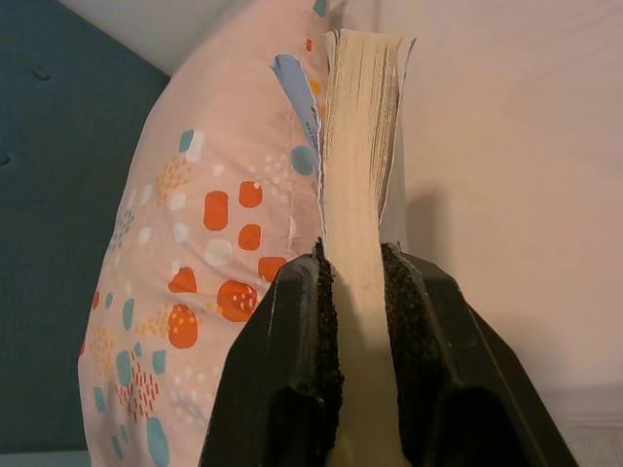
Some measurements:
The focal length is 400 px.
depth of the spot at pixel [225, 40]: 0.49 metres
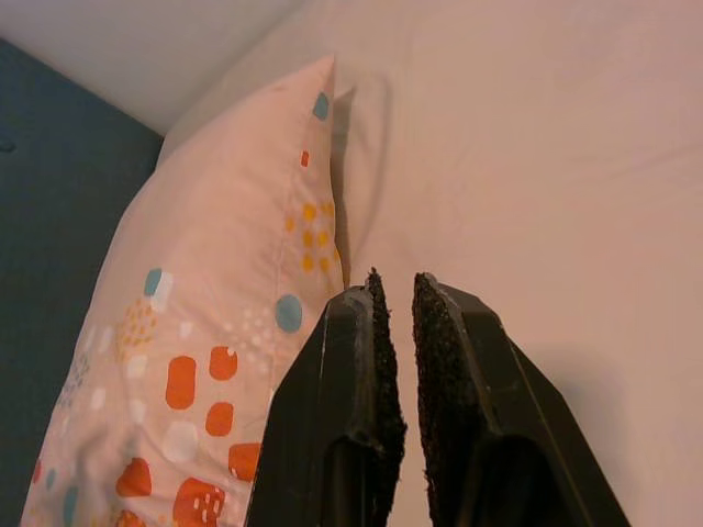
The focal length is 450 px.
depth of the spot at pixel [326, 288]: 0.40 metres
